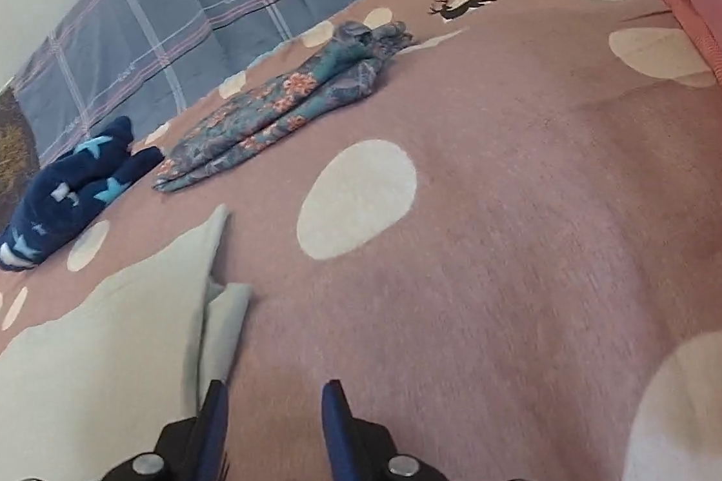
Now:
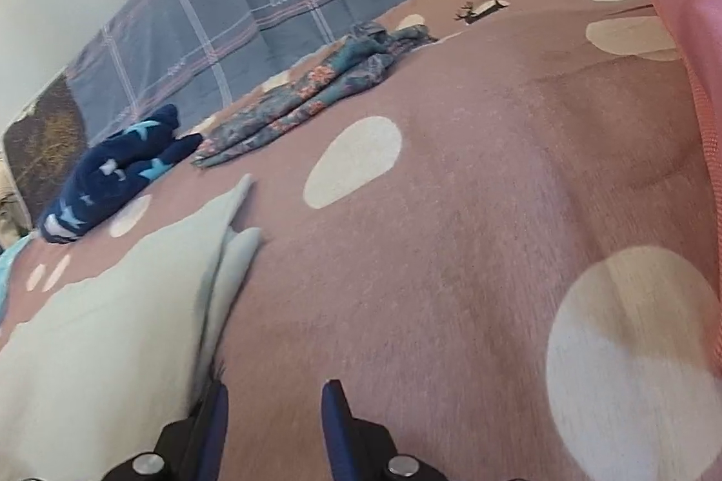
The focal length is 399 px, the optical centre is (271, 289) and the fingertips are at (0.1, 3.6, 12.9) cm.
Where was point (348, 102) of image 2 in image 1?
[335, 118]
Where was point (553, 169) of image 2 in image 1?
[620, 233]
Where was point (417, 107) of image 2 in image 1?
[433, 133]
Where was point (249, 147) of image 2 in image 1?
[218, 169]
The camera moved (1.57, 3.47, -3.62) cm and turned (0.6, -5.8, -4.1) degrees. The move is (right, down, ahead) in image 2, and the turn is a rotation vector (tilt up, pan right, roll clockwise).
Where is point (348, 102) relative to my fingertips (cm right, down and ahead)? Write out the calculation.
In image 1: (335, 118)
Lens distortion: noticeable, but triangulation still works here
Without the rotation = (335, 118) rotated by (-0.6, 5.8, 4.1) degrees = (389, 126)
Shift in x = 389 - 348 = 41 px
Pixels from centre = 389 - 271 = 118 px
Depth = (focal length · move right - pixels from centre · move ahead) / shift = (399 · 1.57 - 118 · (-3.62)) / 41 = (626.43 - (-427.16)) / 41 = 1053.59 / 41 = 25.7 cm
Right of the camera ≈ 5.5 cm
Down from the camera ≈ -13.3 cm
From the fingertips = (right, down, depth) - fingertips = (5.5, -13.3, 25.7) - (0.1, 3.6, 12.9) = (5.4, -16.9, 12.8) cm
If I closed now, would that point be between the fingertips? no
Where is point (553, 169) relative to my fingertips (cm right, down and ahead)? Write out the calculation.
In image 1: (620, 233)
Lens distortion: too large to triangulate
Estimated depth ≈ 11.2 cm
Right of the camera ≈ 10.2 cm
Down from the camera ≈ -4.3 cm
From the fingertips = (right, down, depth) - fingertips = (10.2, -4.3, 11.2) - (0.1, 3.6, 12.9) = (10.1, -7.9, -1.7) cm
If I closed now, would that point be between the fingertips? no
